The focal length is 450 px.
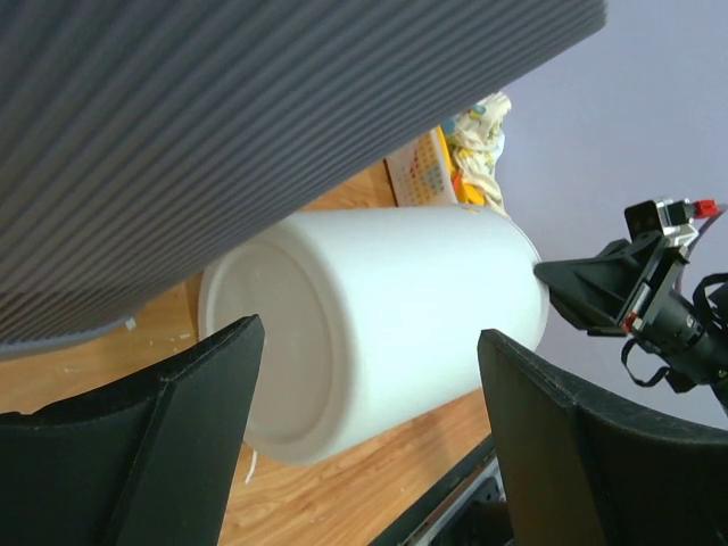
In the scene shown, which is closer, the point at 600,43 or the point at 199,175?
the point at 199,175

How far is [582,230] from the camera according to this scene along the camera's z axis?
2.548 ft

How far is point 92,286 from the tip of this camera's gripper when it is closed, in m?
0.108

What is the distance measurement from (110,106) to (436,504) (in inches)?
21.53

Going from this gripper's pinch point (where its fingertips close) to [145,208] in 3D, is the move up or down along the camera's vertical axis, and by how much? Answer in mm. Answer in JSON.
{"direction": "up", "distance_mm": 39}

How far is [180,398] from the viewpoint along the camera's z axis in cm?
8.7

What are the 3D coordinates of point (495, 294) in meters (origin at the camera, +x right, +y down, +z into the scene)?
(0.093, 0.013, 0.333)

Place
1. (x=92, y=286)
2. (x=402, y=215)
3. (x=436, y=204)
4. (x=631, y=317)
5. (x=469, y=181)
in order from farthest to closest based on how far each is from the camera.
1. (x=469, y=181)
2. (x=436, y=204)
3. (x=631, y=317)
4. (x=402, y=215)
5. (x=92, y=286)

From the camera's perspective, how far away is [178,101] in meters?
0.096

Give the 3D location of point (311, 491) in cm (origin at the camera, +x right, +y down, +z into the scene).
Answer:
(-5.0, 17.9, 36.8)

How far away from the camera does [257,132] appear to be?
0.114m

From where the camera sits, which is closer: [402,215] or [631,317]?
[402,215]

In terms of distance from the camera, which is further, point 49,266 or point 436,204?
point 436,204

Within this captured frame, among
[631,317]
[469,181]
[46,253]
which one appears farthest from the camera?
[469,181]

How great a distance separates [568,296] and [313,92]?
34.4 centimetres

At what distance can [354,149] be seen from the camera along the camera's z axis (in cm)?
14.4

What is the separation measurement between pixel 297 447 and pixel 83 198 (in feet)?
0.652

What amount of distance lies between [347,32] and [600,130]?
80.8cm

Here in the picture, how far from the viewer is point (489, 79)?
0.135 metres

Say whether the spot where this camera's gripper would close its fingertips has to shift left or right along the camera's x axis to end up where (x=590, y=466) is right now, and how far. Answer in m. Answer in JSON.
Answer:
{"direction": "right", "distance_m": 0.036}

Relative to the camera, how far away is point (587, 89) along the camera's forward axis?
2.546 ft

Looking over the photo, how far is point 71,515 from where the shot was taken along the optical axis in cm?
6.1

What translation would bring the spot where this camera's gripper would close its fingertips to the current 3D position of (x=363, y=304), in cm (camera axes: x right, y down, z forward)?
(-0.3, -0.3, 9.7)

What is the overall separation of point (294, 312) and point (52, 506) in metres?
0.203

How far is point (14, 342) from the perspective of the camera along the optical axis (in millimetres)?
208

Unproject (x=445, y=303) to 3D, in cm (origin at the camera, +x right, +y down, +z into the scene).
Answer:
(4.9, 1.7, 29.2)

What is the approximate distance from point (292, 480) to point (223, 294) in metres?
0.167
